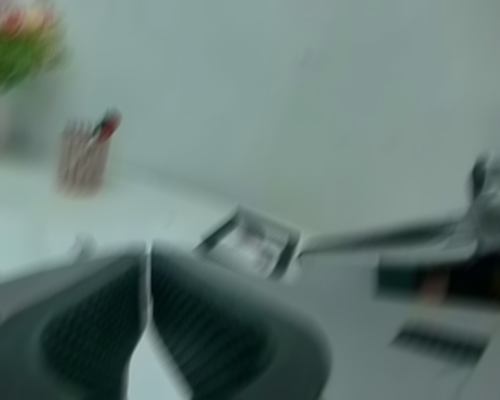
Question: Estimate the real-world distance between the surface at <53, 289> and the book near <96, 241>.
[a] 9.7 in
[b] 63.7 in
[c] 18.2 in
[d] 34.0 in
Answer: [a] 9.7 in

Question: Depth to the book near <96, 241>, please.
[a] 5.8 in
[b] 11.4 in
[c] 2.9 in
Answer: [b] 11.4 in

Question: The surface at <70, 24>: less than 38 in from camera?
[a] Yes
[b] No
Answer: [a] Yes

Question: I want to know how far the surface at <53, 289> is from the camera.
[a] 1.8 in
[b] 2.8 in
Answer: [b] 2.8 in

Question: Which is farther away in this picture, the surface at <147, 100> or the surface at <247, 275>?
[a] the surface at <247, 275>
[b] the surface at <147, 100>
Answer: [b] the surface at <147, 100>

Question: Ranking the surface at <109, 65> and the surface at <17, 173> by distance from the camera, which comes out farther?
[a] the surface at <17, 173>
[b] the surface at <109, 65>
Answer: [b] the surface at <109, 65>

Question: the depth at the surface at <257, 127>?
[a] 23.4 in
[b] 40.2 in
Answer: [a] 23.4 in

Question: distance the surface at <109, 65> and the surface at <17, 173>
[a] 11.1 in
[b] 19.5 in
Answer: [a] 11.1 in

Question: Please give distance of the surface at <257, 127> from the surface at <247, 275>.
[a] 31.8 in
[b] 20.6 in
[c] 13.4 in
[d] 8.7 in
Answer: [b] 20.6 in

